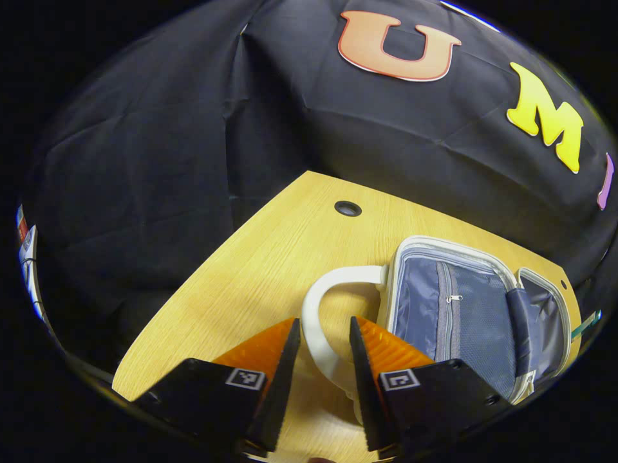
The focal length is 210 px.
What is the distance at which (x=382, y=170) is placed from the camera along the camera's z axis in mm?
460

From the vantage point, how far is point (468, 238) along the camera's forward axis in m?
0.38

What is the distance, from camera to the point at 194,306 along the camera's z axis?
168mm

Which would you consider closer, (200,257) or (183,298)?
(183,298)

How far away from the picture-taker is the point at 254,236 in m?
0.28

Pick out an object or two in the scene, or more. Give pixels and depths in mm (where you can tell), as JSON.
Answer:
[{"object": "zipped mesh pocket", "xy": [455, 308]}, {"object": "wooden table", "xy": [255, 270], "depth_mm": 226}]

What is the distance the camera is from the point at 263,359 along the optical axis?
8.2cm

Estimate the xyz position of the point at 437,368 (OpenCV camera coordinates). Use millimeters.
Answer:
(52, 66, 55)

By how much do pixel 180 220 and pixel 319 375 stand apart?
1.818 ft

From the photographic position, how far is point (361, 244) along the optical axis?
300 millimetres

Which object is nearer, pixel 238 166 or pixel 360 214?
pixel 360 214

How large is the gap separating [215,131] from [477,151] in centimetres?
65.0

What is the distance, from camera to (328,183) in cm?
47.9

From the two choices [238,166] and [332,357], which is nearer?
[332,357]

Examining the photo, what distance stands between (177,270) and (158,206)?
254 mm

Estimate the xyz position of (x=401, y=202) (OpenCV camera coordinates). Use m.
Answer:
(0.224, -0.083, 0.462)

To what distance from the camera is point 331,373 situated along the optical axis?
0.10m

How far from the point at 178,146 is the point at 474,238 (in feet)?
2.52
